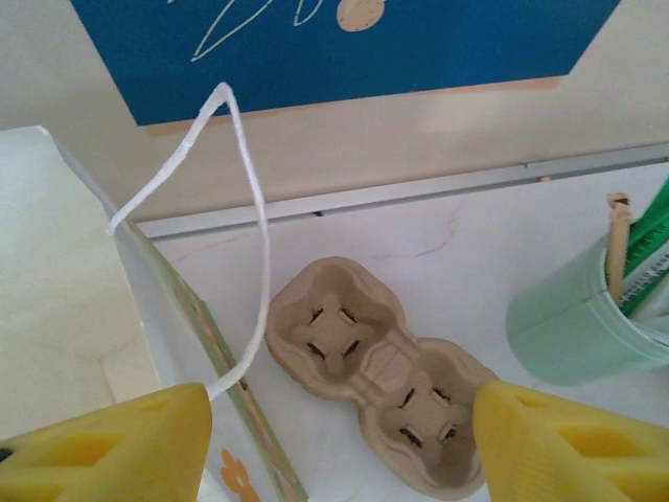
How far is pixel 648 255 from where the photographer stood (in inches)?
12.14

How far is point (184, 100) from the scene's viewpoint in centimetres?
33.9

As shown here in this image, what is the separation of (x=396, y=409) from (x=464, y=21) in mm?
323

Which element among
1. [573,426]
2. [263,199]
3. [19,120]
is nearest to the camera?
[573,426]

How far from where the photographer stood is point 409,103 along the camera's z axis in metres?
0.398

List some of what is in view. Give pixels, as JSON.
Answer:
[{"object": "white paper bag", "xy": [63, 303]}]

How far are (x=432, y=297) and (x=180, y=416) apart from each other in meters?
0.386

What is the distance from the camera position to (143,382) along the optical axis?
38.8 centimetres

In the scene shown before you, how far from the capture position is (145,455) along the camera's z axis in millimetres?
66

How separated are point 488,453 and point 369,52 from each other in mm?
322

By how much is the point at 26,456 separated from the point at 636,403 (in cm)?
50.2

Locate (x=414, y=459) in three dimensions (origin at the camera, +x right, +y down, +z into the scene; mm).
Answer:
(58, 153, 299)

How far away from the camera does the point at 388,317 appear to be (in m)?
0.354

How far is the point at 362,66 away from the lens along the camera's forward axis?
1.138 feet

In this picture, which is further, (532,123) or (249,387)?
(532,123)

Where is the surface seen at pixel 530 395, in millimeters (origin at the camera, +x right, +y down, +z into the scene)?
(39, 29, 82)

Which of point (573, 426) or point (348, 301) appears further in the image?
point (348, 301)

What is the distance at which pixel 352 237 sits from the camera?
467 mm
